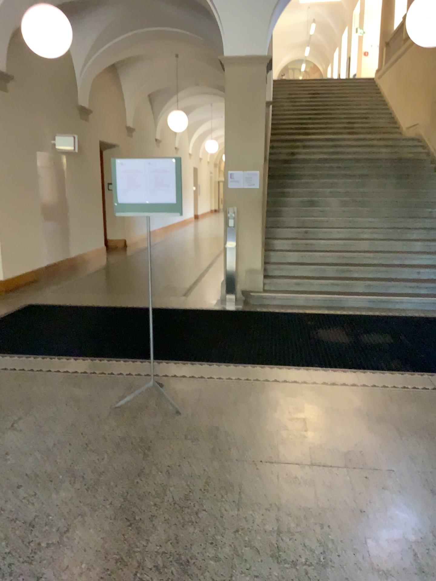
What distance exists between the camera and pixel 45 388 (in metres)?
3.88

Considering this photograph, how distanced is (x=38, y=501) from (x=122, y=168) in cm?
211

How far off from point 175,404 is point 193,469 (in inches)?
34.3

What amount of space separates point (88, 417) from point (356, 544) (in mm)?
1951

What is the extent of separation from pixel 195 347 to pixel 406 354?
2.01 meters

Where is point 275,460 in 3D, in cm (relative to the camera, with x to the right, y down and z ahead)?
(34, 104, 287)

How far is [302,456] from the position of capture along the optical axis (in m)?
2.92

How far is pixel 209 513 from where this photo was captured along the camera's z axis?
2.41m

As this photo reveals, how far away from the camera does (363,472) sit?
2744 millimetres

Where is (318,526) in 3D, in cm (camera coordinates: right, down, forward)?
(48, 116, 232)

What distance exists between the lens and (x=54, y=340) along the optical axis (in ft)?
15.9

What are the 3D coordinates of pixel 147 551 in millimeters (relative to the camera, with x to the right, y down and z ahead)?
(-309, 1190, 2162)

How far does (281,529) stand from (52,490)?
1.21 m

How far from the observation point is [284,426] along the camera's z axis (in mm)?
3277

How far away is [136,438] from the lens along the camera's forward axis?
3117mm

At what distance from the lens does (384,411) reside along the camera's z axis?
3488 millimetres

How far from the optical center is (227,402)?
3.66 meters
